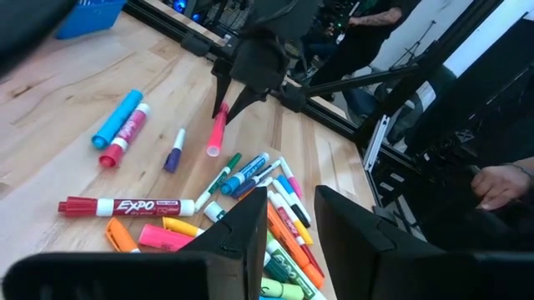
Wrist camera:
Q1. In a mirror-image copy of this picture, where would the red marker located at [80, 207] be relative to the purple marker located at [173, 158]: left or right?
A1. right

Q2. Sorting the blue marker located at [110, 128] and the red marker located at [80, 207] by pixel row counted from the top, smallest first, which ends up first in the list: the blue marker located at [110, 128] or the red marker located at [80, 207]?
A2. the blue marker

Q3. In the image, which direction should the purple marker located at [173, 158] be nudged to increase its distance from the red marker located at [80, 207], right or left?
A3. right

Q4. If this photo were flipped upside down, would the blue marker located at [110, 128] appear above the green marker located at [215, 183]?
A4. no

